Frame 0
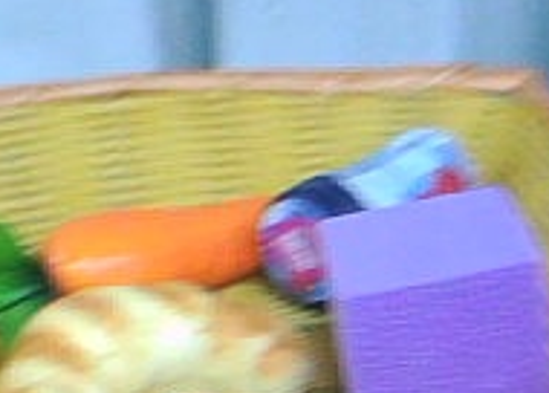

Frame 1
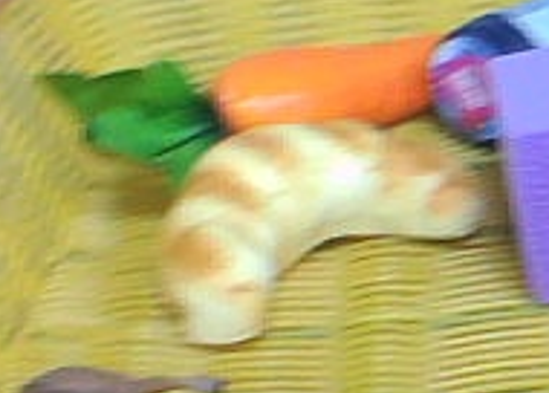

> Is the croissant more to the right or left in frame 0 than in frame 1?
Left
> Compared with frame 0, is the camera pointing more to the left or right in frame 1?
Left
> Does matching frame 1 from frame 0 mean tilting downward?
Yes
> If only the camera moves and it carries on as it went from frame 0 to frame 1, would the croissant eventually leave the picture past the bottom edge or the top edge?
The top edge
